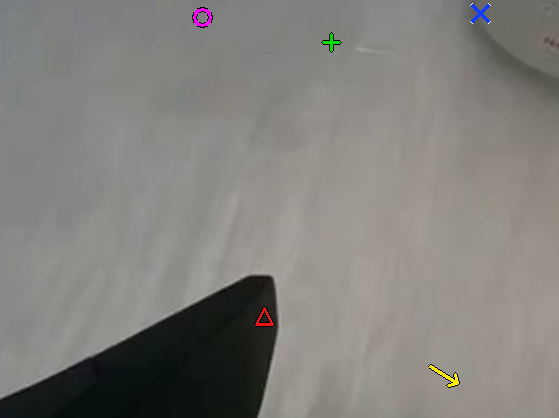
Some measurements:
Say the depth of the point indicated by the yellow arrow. About 15 cm.
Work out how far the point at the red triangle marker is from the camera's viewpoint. About 11 cm.
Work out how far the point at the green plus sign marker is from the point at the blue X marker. About 4 cm.
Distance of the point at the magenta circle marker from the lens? About 19 cm.
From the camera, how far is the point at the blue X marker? About 17 cm.
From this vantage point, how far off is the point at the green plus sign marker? About 18 cm.
